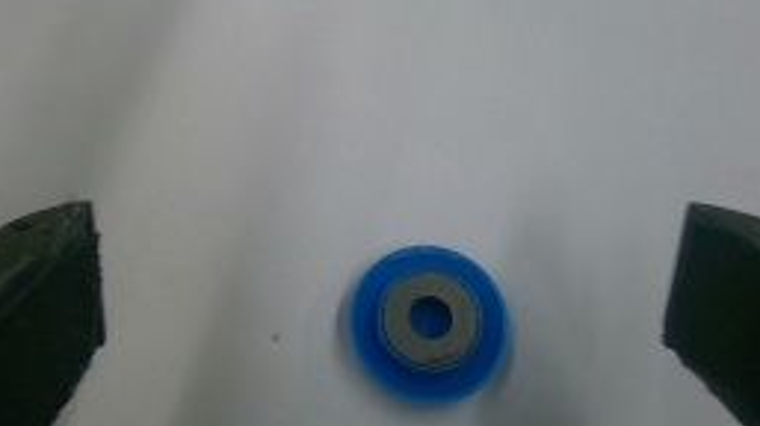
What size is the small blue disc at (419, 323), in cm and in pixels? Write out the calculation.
Actual span ≈ 2.9 cm
Endpoints: (350, 323), (507, 323)
Span in pixels = 507 - 350 = 157 px
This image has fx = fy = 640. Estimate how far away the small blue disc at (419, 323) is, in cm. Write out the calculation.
Distance = focal length * actual span / span in pixels = 640 * 2.9 / 157 = 11.8 cm
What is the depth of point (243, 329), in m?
0.127
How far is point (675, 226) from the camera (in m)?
0.135
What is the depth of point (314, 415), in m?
0.120
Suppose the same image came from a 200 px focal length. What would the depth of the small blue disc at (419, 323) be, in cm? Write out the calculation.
Distance = focal length * actual span / span in pixels = 200 * 2.9 / 157 = 3.7 cm
